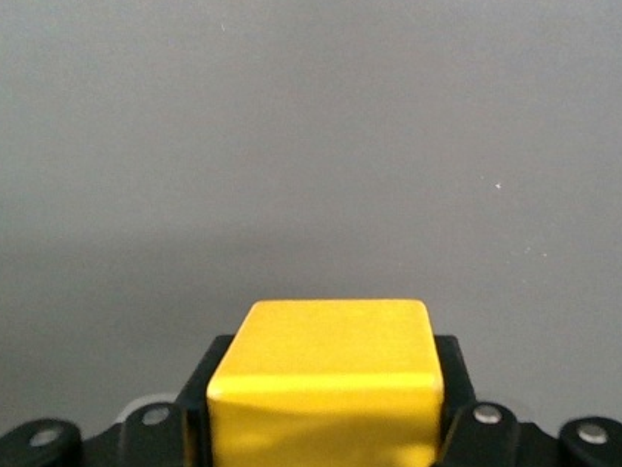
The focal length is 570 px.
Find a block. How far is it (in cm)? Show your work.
Position in the image: (324, 398)
Opposite edges: (209, 410), (442, 410)
Size in pixels = 442 − 209 = 233 px
Actual size ≈ 4.8 cm
Distance = focal length × actual size ÷ size in pixels = 570 × 4.8 ÷ 233 = 11.7 cm
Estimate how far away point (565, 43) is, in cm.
52.7
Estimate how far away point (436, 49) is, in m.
0.53
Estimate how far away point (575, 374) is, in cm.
59.3
